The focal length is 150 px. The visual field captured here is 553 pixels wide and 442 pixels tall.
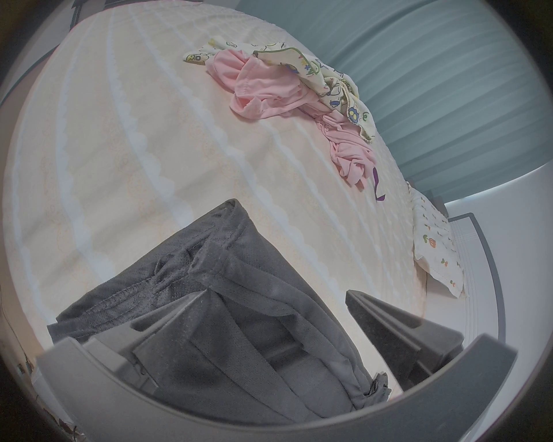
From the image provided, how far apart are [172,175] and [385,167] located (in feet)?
2.37

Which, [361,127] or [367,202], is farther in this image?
[367,202]

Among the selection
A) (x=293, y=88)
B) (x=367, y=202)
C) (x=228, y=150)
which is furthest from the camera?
(x=367, y=202)

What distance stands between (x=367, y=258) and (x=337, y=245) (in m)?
0.10

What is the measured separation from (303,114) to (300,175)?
0.553 feet

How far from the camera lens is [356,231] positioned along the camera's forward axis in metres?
0.25

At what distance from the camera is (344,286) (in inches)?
7.70

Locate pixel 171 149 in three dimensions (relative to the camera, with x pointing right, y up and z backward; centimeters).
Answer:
(-9.9, 6.7, -11.5)

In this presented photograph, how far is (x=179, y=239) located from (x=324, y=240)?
167 mm

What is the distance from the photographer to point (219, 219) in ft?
0.39

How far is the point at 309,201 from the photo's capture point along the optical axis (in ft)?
0.64

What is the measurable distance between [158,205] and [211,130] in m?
0.10

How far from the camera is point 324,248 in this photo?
0.624ft

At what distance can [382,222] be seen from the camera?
13.21 inches

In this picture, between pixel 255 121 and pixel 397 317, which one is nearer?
pixel 397 317

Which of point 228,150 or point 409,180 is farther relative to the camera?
point 409,180

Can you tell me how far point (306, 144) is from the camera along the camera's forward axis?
23.0cm

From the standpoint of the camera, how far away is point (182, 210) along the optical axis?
0.11m

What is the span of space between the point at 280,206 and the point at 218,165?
79mm

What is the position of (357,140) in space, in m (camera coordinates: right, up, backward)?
(0.160, 0.159, -0.250)

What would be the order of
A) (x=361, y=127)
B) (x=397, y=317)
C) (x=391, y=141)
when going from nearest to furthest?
(x=397, y=317)
(x=361, y=127)
(x=391, y=141)

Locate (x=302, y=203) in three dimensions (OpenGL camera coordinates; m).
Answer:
(0.033, 0.023, -0.187)

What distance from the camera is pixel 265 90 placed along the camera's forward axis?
17.1cm
